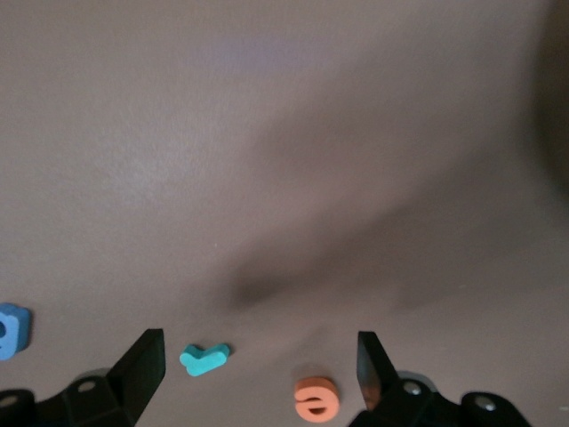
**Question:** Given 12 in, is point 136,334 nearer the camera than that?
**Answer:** Yes.

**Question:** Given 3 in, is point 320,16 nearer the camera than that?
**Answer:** No.

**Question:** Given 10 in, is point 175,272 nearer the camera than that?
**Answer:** Yes.

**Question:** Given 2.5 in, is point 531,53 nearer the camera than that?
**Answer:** No.

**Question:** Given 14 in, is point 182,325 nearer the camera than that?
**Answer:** Yes.

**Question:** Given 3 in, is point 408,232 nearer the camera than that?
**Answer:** No.

